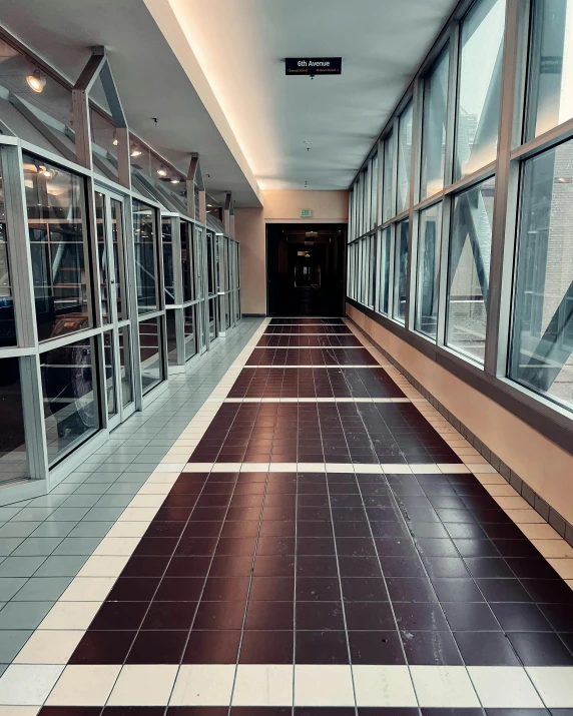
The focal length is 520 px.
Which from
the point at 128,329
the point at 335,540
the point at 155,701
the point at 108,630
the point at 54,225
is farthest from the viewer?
the point at 128,329

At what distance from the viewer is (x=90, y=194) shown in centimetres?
414

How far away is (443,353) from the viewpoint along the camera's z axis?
5.08m

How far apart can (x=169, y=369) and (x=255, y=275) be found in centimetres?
842

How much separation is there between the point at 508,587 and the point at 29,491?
113 inches

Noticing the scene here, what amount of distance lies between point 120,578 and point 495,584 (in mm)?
1782

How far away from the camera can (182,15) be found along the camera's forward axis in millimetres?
4703

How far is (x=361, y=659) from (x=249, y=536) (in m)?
1.04

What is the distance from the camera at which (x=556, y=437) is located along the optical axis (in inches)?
111

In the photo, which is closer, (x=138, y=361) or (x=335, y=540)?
(x=335, y=540)

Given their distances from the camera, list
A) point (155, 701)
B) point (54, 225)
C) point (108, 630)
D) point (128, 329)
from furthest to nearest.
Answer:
point (128, 329)
point (54, 225)
point (108, 630)
point (155, 701)

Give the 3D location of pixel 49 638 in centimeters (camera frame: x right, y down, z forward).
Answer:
(-96, 114, 210)

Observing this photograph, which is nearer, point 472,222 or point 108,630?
point 108,630

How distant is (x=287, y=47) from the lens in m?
5.47

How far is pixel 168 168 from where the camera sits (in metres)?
8.27

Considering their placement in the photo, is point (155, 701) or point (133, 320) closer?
point (155, 701)

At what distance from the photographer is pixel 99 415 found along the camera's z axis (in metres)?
4.44

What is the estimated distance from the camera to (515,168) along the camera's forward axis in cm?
350

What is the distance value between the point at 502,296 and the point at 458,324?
138 cm

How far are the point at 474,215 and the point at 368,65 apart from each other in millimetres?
2657

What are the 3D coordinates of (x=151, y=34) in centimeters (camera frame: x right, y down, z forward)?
(-101, -243, 388)

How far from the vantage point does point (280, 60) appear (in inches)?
229

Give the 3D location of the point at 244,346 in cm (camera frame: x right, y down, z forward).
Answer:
(-79, -21, 988)
